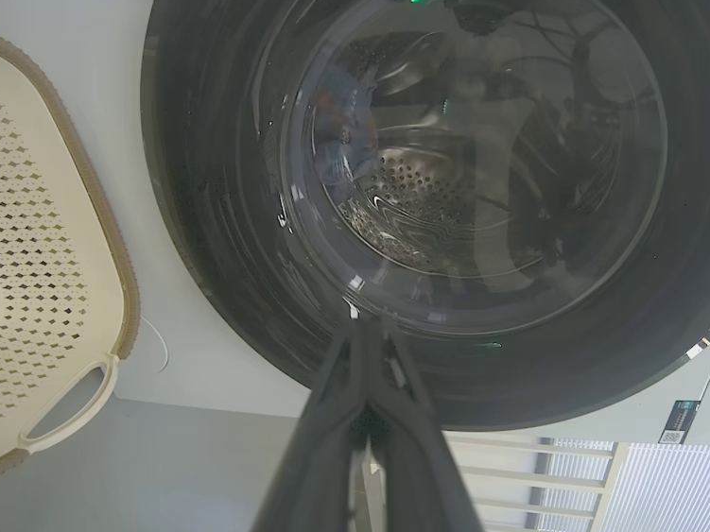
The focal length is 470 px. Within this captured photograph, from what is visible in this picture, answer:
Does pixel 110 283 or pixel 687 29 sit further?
pixel 110 283

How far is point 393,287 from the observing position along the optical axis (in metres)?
0.399

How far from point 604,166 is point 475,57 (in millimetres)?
123

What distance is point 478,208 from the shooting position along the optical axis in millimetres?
360

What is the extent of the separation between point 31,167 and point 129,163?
0.268 feet

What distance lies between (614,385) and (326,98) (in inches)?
12.79

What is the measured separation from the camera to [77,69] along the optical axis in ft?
1.142

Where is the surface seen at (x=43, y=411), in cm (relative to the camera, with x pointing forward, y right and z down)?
(37.2, -24.8, 11.6)

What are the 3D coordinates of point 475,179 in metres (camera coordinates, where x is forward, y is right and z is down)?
(0.350, 0.094, -0.068)

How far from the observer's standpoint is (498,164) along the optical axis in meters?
0.340

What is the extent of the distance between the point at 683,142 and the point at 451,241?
17.7 centimetres

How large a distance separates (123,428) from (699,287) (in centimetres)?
67.2

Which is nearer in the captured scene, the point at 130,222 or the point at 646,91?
the point at 646,91

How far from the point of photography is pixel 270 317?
1.296 ft

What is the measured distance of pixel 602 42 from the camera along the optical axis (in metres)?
0.280

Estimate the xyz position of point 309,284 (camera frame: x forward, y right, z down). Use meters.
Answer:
(0.389, -0.038, 0.016)

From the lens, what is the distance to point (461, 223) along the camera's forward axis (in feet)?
1.210

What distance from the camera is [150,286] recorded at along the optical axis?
458 mm

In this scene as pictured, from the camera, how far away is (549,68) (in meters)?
0.298

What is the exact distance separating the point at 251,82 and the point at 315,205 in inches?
4.44
